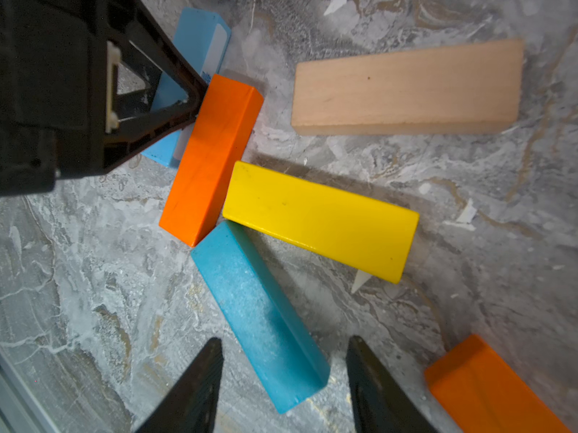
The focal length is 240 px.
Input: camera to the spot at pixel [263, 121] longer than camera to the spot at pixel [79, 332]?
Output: no
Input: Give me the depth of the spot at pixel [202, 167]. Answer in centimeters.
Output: 13.5 centimeters
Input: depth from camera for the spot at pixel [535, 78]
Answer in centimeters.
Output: 10.2 centimeters
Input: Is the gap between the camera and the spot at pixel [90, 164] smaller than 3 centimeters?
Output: no
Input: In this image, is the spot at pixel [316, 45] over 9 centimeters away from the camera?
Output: yes
